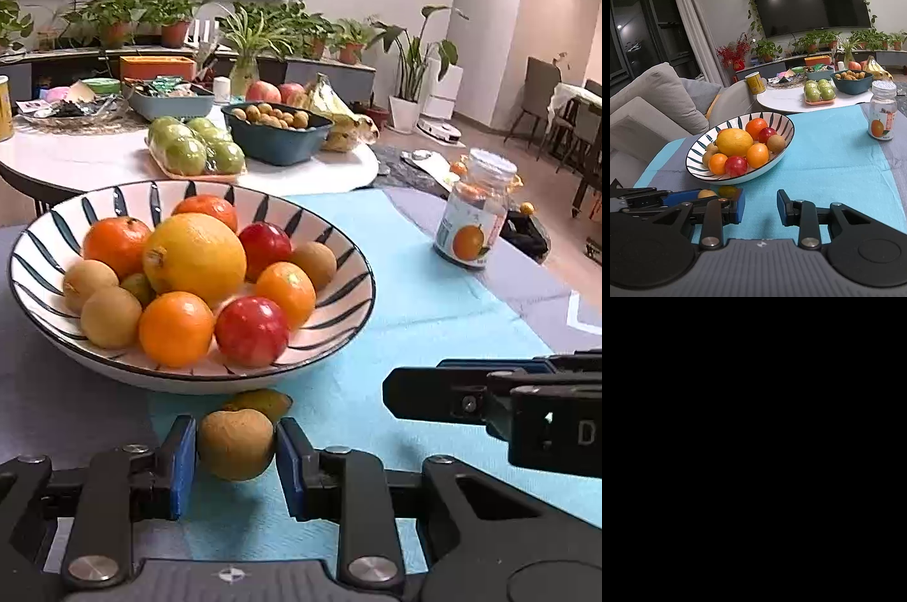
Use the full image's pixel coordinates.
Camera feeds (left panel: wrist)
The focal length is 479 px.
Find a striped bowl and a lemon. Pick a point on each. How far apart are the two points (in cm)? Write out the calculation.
Striped bowl: at (41, 274), depth ≈ 22.5 cm
Lemon: at (195, 258), depth ≈ 20.6 cm
Difference across the image ≈ 7.9 cm
Depth difference = 22.5 - 20.6 = 1.9 cm
Distance = sqrt(difference across the image^2 + depth difference^2) = sqrt(7.9^2 + 1.9^2) = 8.1 cm
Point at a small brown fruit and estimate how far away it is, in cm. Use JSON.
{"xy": [235, 444], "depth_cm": 14.0}
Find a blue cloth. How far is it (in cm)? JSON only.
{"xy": [423, 299], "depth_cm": 29.1}
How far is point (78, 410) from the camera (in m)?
0.19
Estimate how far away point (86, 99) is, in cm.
95.9
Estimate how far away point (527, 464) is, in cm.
9.7
